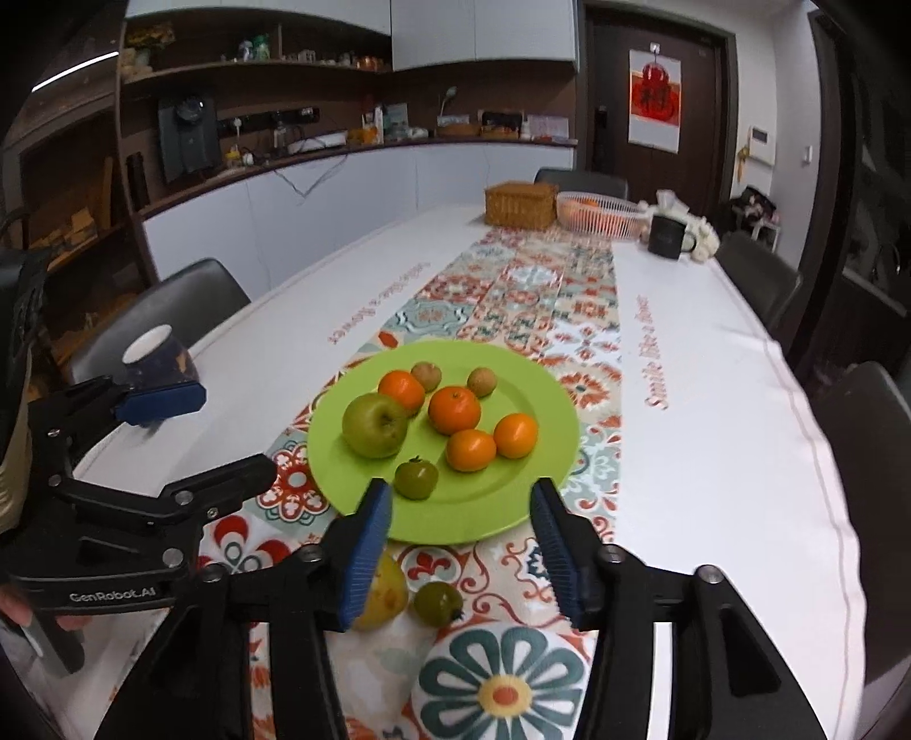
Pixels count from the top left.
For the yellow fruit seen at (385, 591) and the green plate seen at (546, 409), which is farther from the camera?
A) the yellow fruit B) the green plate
B) the green plate
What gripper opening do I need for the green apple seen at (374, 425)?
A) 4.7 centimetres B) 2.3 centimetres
A) 4.7 centimetres
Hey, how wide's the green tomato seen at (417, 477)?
2.9 centimetres
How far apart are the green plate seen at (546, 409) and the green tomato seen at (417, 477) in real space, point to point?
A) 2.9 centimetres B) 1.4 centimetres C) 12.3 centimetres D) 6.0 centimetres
C) 12.3 centimetres
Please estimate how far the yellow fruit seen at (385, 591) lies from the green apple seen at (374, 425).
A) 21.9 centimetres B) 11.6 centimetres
B) 11.6 centimetres
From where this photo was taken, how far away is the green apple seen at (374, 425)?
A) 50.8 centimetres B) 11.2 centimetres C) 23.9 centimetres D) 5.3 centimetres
C) 23.9 centimetres
